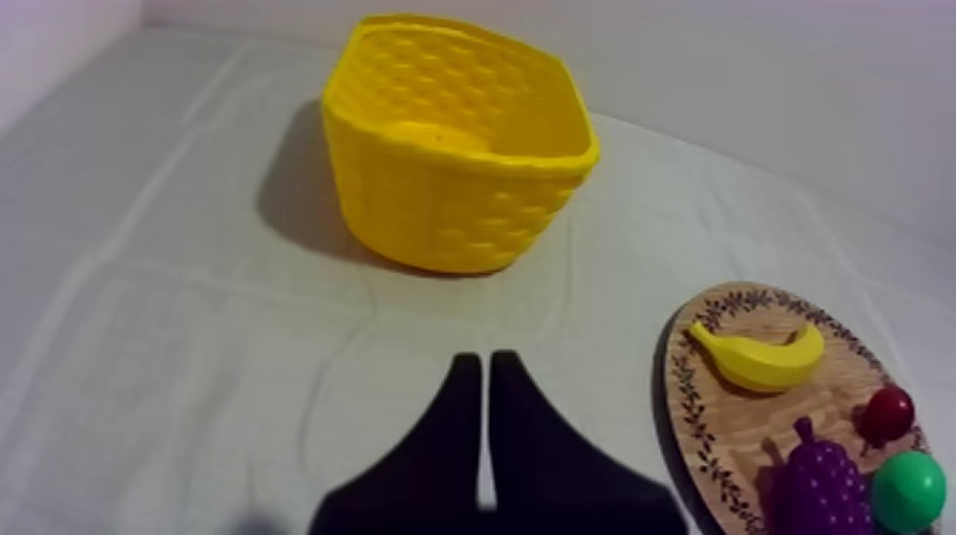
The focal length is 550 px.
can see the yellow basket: yes
